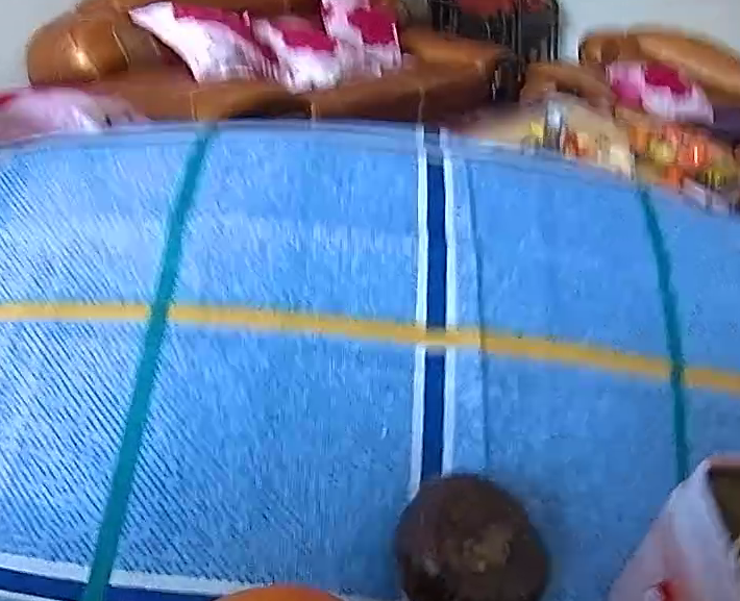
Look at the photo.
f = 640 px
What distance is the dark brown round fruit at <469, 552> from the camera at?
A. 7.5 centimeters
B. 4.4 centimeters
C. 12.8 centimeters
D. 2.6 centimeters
C
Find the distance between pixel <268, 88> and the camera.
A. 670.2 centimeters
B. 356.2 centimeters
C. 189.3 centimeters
C
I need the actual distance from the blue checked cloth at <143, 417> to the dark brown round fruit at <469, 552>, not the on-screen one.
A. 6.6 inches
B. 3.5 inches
B
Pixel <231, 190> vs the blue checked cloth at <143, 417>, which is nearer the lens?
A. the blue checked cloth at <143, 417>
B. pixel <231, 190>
A
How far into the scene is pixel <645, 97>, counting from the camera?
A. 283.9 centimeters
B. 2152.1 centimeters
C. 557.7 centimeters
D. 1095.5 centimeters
A
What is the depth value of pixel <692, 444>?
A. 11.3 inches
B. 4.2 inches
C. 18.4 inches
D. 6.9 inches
D
